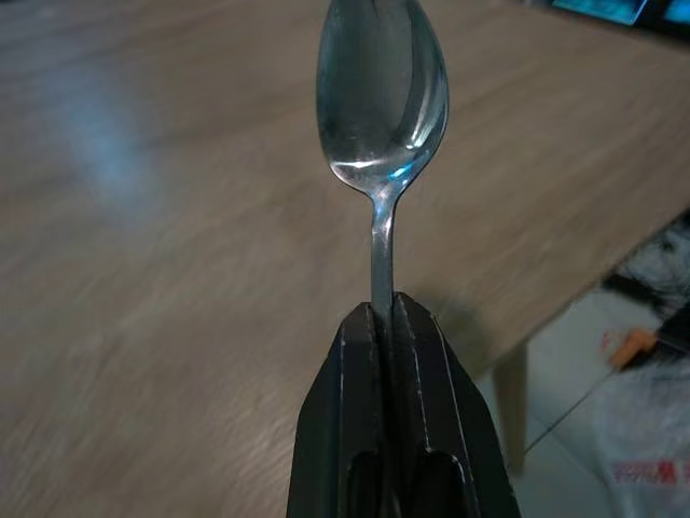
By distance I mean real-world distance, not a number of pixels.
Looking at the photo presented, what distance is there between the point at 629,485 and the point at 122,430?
0.853 metres

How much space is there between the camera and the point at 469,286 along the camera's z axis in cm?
19.5

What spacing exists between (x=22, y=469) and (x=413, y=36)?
0.186 metres

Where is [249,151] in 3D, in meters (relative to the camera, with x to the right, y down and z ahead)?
(-0.064, -0.067, 0.274)

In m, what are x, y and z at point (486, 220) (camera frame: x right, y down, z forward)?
(0.067, -0.020, 0.221)

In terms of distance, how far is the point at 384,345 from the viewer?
0.092 metres

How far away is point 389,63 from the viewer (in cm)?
12.3

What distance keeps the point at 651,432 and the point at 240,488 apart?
0.869 m

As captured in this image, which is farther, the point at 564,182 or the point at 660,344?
the point at 660,344

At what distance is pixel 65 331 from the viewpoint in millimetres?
186

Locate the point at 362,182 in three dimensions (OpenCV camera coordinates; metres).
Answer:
(0.003, -0.022, 0.125)

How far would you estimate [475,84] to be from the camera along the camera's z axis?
12.65 inches

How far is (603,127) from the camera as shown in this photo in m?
0.274

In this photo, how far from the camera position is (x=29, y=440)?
155 mm

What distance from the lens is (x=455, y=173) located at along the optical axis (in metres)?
0.248

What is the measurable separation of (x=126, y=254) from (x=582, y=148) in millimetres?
257

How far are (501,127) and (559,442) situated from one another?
740 mm

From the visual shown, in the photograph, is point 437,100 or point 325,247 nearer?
point 437,100

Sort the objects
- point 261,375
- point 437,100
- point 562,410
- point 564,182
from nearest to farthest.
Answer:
point 437,100, point 261,375, point 564,182, point 562,410

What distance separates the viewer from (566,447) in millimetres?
812

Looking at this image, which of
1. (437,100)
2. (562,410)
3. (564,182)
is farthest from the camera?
(562,410)

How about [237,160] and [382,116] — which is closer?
[382,116]

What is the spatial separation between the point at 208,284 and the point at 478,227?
13.1 centimetres
